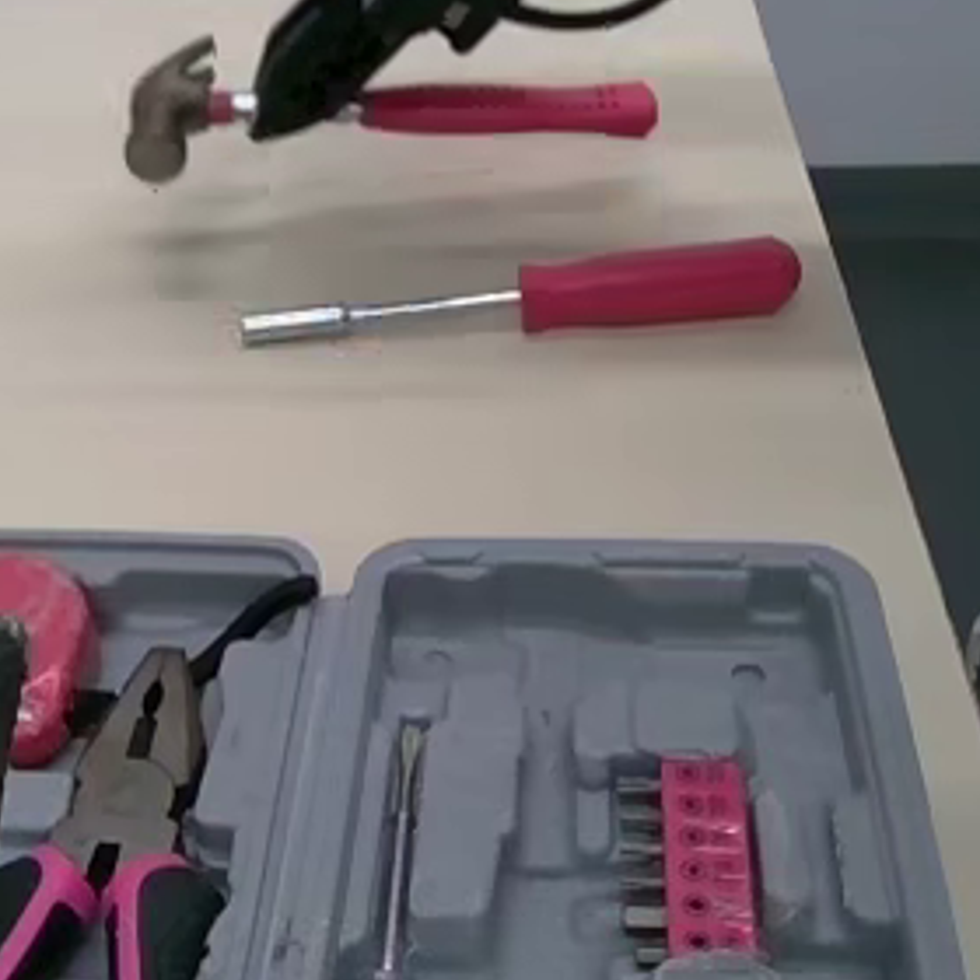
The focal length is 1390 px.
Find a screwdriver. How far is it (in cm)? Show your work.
Position in the image: (743, 278)
Opposite edges: (239, 329), (799, 273)
Size in the image = √((799 − 239)² + (329 − 273)²) = 563 px
Actual size ≈ 17.3 cm
Depth = focal length × actual size ÷ size in the image = 1390 × 17.3 ÷ 563 = 42.7 cm
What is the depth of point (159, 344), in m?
0.442
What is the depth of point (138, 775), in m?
0.288
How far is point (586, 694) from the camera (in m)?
0.293
